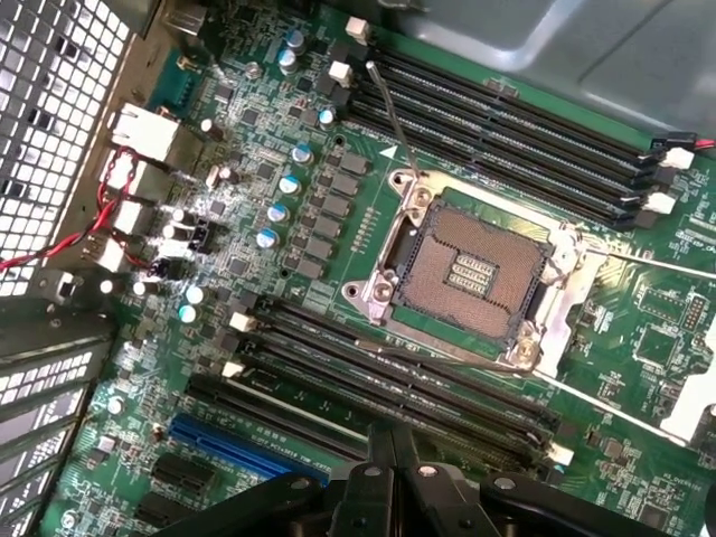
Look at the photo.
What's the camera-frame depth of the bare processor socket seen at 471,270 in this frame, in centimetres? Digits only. 20.3
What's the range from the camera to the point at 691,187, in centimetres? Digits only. 20.0
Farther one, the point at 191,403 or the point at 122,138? point at 191,403
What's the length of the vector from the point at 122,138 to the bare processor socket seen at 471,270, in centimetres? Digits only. 15.9
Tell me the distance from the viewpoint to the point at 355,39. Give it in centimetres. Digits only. 20.2
